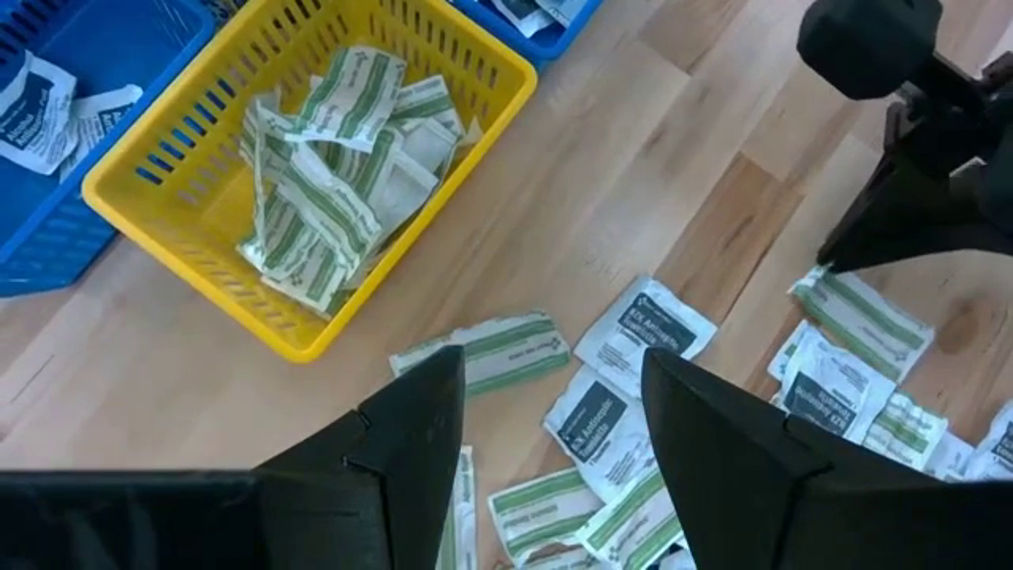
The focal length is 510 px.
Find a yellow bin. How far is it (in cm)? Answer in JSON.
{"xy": [170, 182], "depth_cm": 22.2}
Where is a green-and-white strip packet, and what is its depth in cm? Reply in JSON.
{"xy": [546, 507], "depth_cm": 24.4}
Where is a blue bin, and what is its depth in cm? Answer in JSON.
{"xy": [121, 41], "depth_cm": 25.3}
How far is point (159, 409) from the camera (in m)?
0.240
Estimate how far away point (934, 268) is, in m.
0.276
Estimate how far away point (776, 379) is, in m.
0.262
